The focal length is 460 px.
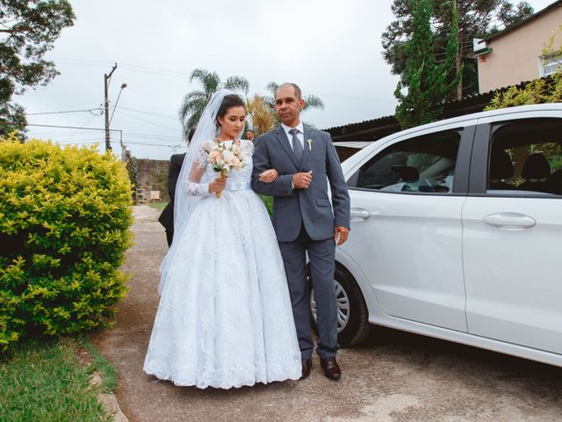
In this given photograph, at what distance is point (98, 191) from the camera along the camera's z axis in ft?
11.8

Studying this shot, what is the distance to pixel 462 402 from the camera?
9.14ft

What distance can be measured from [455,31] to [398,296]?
39.0 feet

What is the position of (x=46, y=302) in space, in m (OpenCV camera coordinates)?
(-1.75, 0.68, 3.44)

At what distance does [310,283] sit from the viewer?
12.6 feet

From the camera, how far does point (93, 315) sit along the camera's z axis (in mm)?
3867

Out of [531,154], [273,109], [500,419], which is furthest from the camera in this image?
[273,109]

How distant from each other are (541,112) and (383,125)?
10.4 m

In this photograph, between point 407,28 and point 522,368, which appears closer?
point 522,368

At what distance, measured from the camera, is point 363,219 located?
3383 mm

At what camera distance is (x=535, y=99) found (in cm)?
582

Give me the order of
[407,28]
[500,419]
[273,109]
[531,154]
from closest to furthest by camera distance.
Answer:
[500,419] → [531,154] → [273,109] → [407,28]

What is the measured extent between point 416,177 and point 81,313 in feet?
8.94

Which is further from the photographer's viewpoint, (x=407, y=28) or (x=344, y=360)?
(x=407, y=28)

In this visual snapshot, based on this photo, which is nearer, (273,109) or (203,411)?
(203,411)

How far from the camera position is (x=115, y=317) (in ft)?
14.3

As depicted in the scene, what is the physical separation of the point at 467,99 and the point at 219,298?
8.57 m

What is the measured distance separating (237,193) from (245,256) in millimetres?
472

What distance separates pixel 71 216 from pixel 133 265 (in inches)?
139

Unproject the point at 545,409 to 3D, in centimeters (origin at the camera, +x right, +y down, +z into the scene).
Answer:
(153, 114, 266)

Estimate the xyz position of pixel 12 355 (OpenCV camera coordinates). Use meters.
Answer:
(-1.96, 1.05, 3.36)

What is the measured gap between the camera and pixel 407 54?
12.8 meters

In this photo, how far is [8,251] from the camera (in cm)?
343
